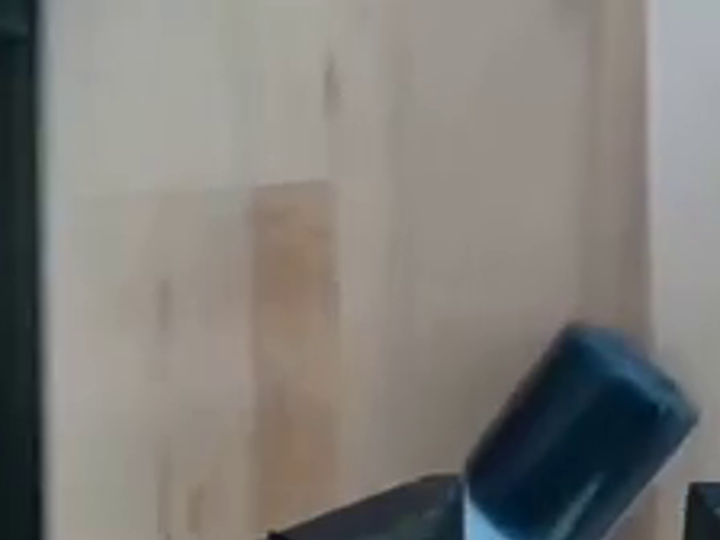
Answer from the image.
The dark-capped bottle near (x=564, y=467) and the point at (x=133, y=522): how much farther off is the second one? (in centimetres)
4.1
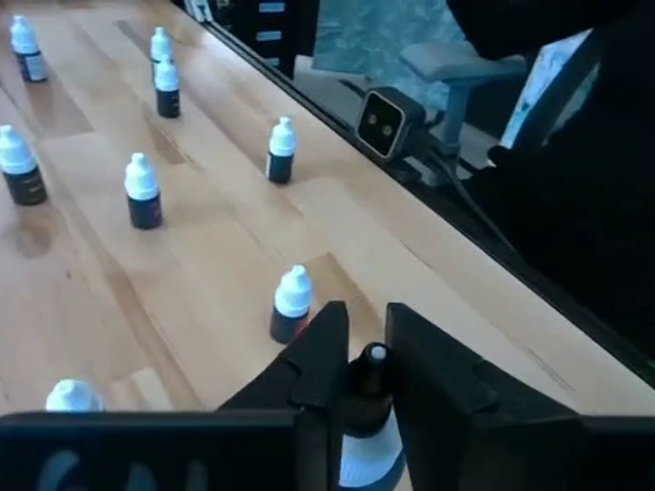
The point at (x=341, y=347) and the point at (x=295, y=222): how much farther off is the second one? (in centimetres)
23.4
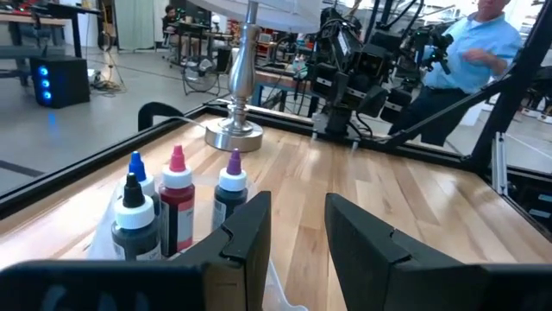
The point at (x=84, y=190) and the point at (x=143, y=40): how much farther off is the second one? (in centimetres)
475.1
